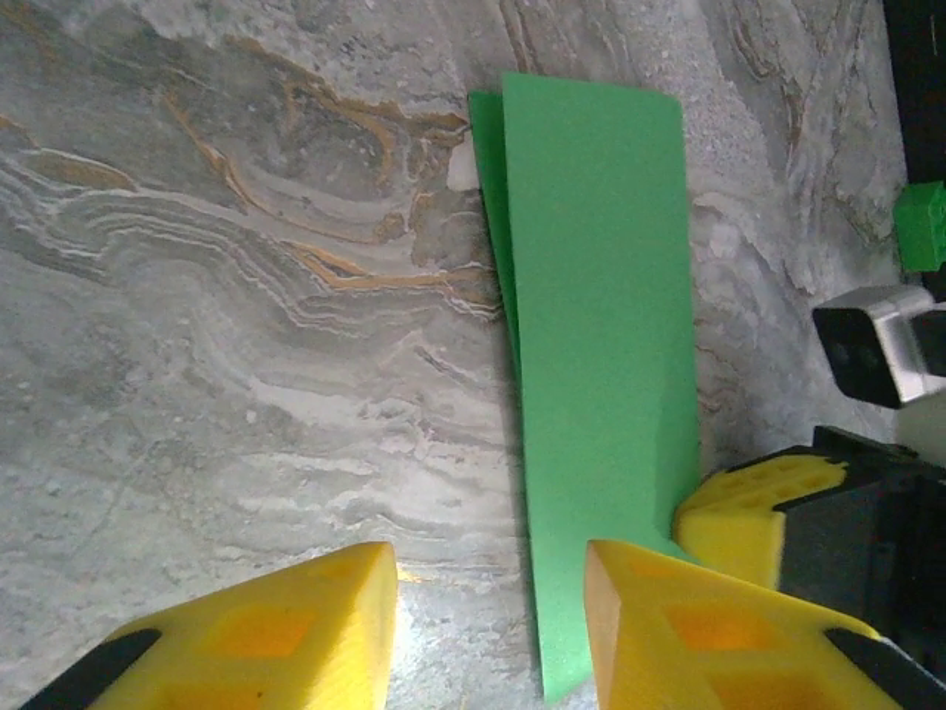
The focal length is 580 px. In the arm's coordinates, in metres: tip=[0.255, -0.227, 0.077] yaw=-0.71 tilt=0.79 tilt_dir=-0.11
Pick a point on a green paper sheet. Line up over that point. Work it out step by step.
Green paper sheet: at (586, 193)
Where the gripper would land: (324, 493)
Error right in the image ≈ 0.086 m
Error up in the image ≈ 0.084 m
Image right, in the arm's axes = (cos(yaw), sin(yaw)) = (cos(-0.71), sin(-0.71)) = (0.758, -0.652)
Image up, in the arm's axes = (-sin(yaw), cos(yaw)) = (0.652, 0.758)
Move = error right × image right + error up × image up = 0.086 × (0.758, -0.652) + 0.084 × (0.652, 0.758) = (0.120, 0.008) m
Target = tip + move = (0.255, -0.227) + (0.120, 0.008) = (0.375, -0.219) m
Distance to move = √(0.120² + 0.008²) = 0.120 m
Already lined up (within 0.02 m)? 0.120 ≥ 0.02, so no
